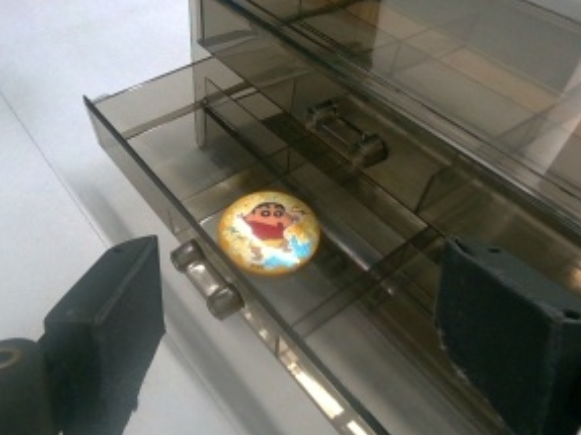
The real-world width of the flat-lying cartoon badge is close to 42 millimeters.
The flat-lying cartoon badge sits 189 millimeters from the camera.
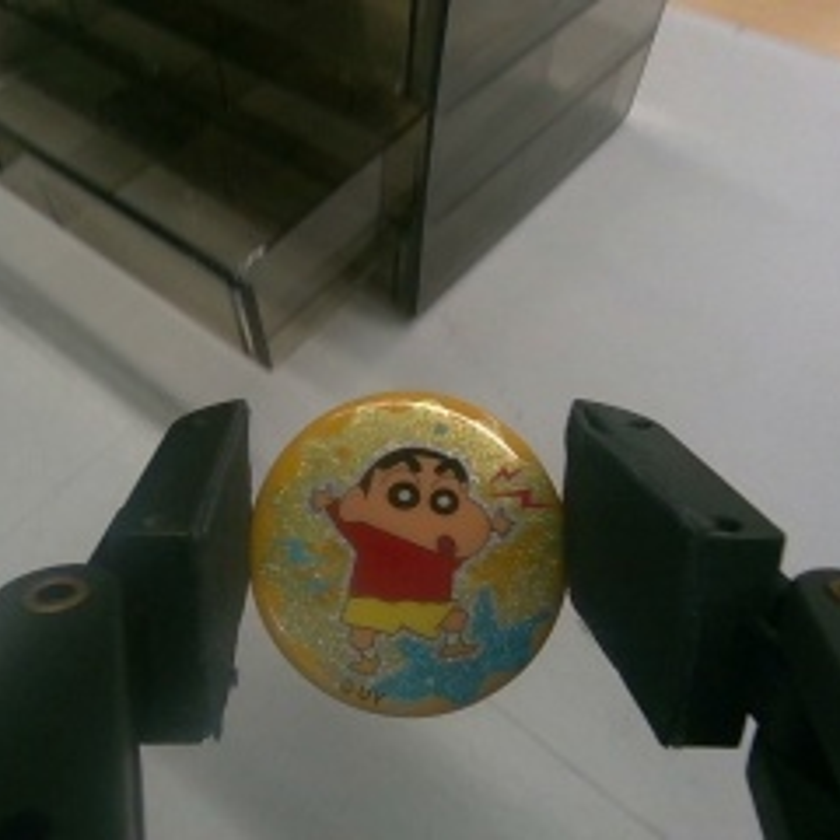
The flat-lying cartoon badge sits 85 millimeters from the camera.
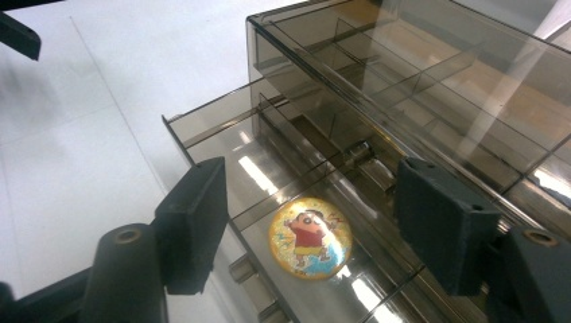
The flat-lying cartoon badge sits 154 millimeters from the camera.
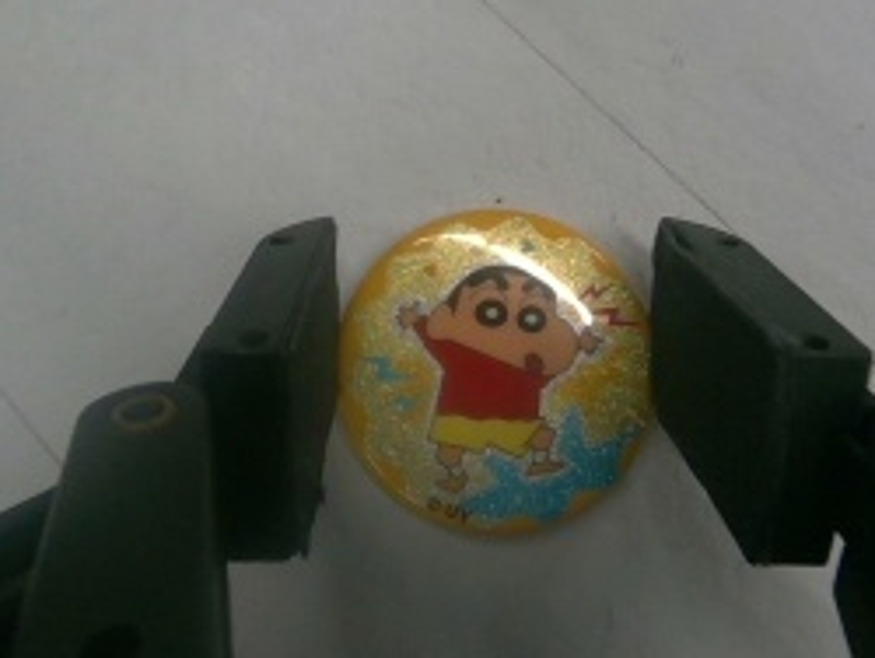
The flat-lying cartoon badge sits 85 millimeters from the camera.
